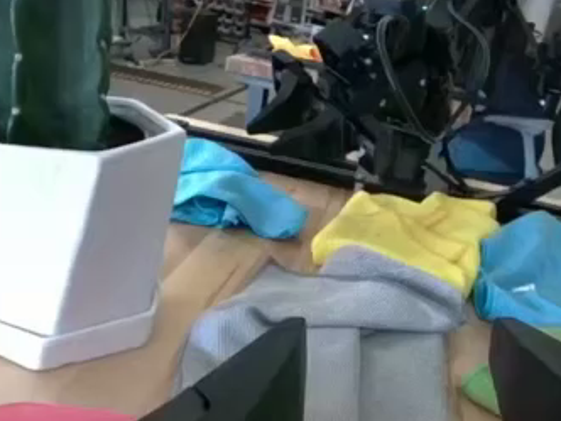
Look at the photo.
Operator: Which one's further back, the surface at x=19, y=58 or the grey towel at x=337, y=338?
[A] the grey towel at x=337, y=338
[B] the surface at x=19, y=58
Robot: [A]
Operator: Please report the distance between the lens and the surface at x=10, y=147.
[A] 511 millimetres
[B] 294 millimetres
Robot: [B]
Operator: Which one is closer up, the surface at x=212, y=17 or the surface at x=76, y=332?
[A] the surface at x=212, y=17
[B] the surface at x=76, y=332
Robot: [B]
